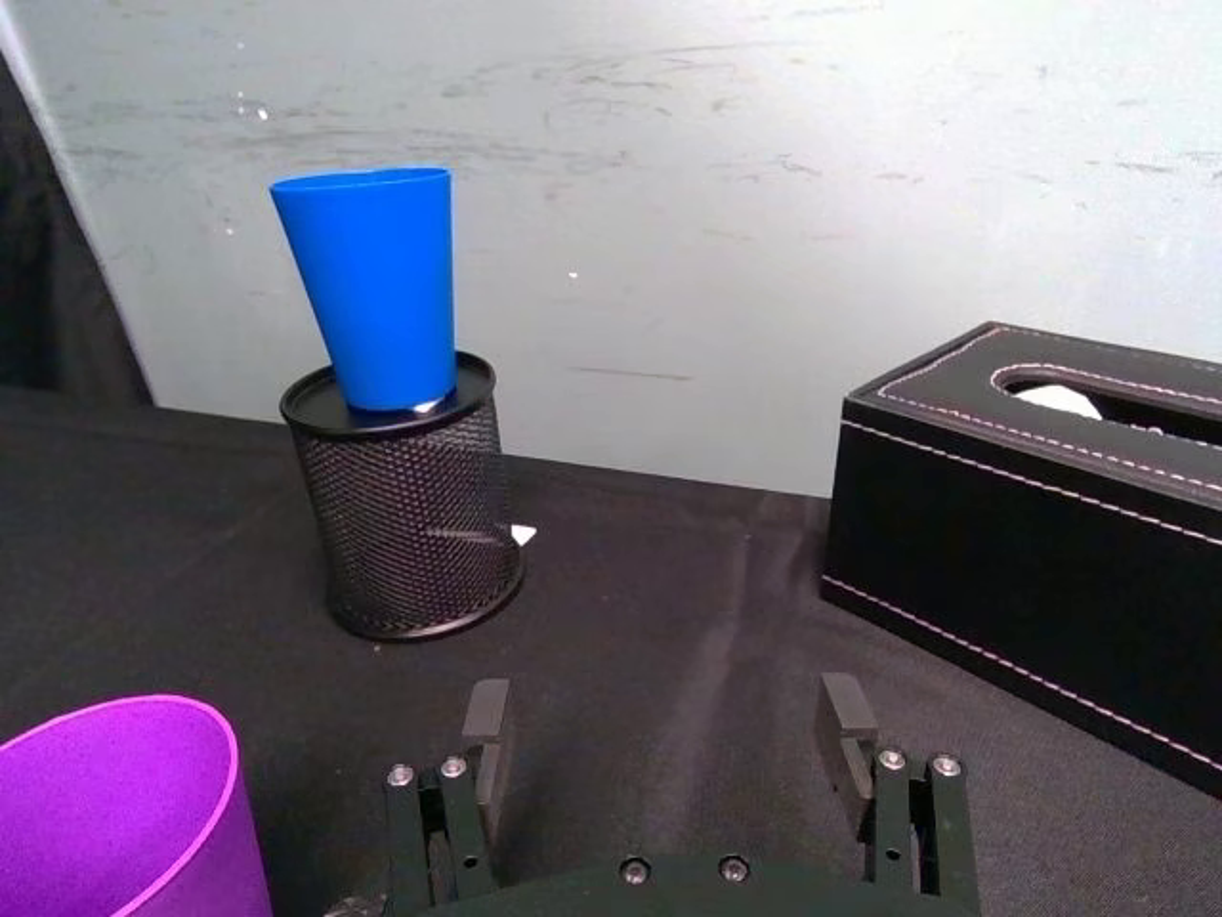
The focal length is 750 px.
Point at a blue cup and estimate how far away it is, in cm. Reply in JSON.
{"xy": [367, 234], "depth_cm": 25.0}
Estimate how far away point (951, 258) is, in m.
0.56
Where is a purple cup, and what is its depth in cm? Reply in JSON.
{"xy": [125, 810], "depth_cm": 18.0}
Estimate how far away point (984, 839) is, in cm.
22.3
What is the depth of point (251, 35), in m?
0.70
